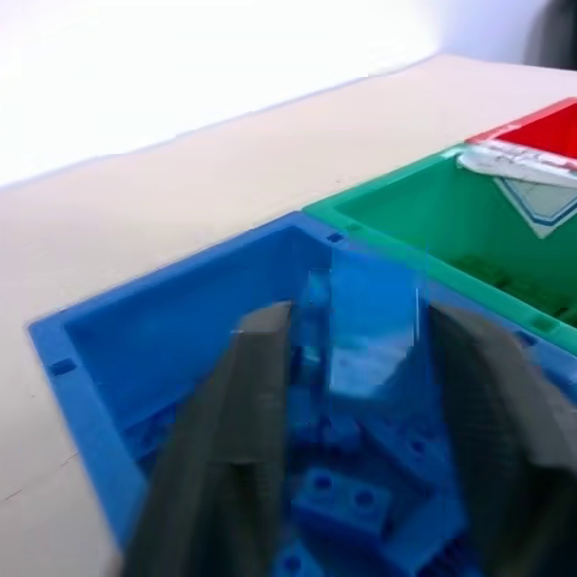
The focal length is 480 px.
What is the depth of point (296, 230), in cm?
20.7
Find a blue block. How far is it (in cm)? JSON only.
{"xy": [344, 507], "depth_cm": 17.0}
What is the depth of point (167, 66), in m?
0.534
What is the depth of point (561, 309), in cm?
25.3
